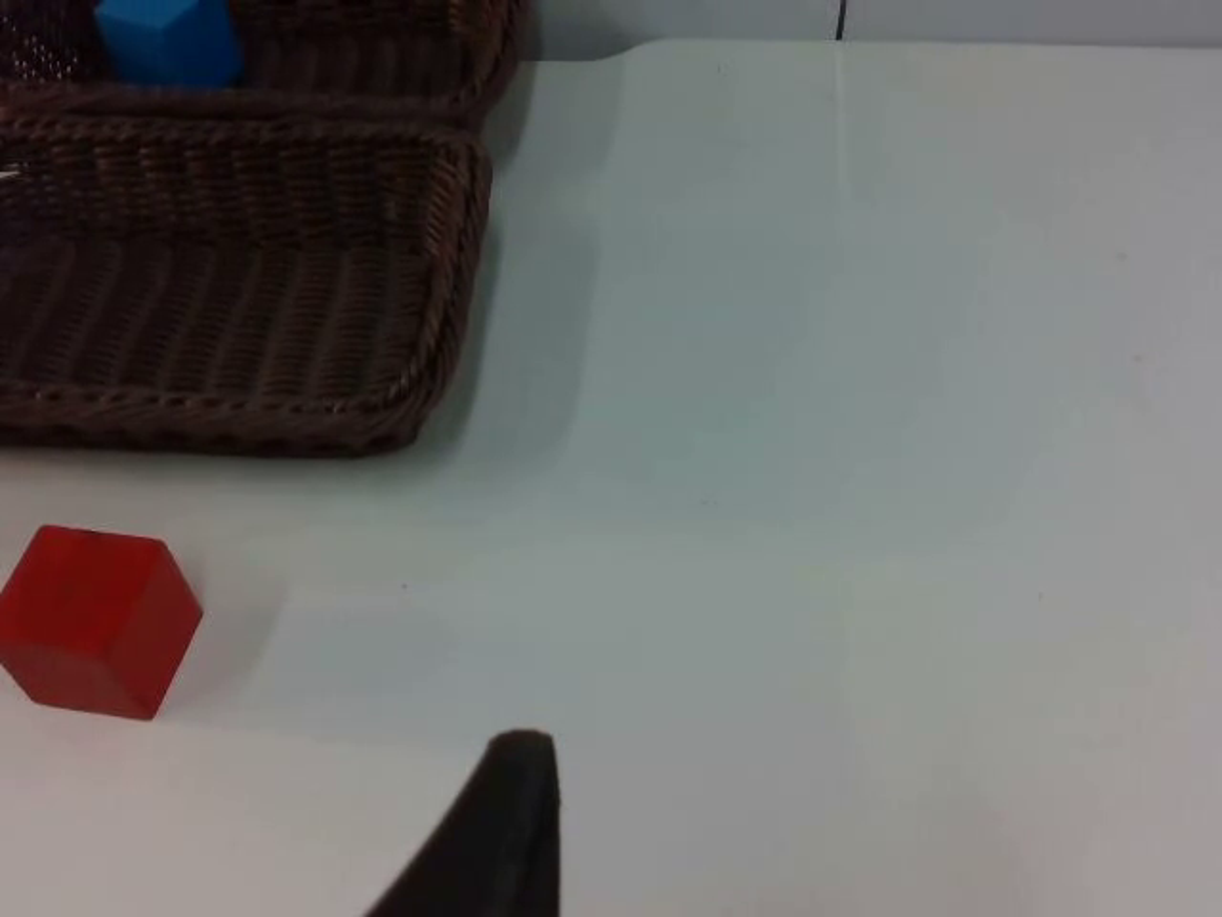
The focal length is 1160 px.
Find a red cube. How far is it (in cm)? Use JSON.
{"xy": [96, 619], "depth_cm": 40.3}
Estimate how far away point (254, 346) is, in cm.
53.8
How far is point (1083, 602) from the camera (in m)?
0.453
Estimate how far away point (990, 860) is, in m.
0.389
